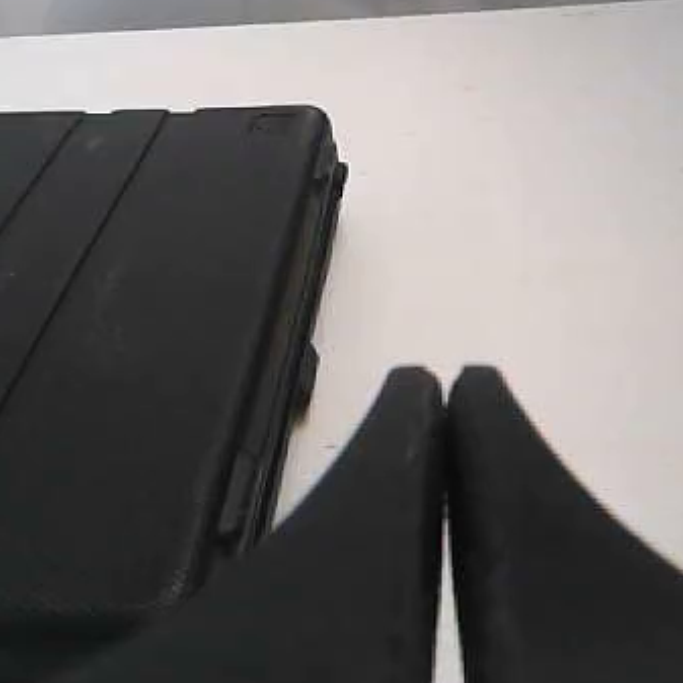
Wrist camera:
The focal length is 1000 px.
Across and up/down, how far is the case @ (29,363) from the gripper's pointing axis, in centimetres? The gripper should go 12.4 cm to the left and 7.8 cm down.
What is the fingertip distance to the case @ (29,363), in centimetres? I estimate 23.0 cm.
